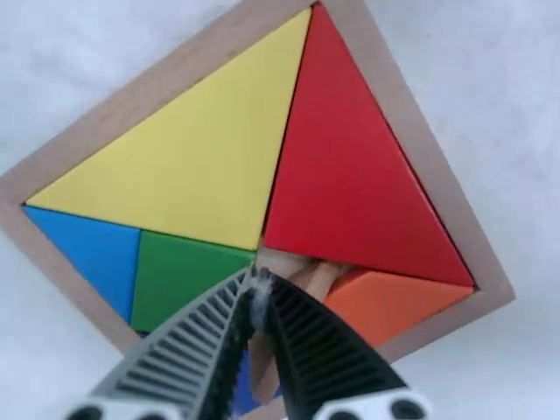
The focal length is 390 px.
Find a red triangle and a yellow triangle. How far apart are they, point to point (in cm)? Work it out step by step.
Red triangle: at (345, 174), depth ≈ 11.6 cm
Yellow triangle: at (189, 158), depth ≈ 11.4 cm
Gap in the image plane ≈ 4.6 cm
Depth gap = 11.6 − 11.4 = 0.2 cm
Straight-line distance = √(gap in the image plane² + depth gap²) = √(4.6² + 0.2²) = 4.6 cm
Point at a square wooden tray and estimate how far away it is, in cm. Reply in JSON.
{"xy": [395, 93], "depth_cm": 11.1}
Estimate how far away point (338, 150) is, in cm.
11.4
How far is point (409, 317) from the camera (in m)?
0.131
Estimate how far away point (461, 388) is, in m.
0.148
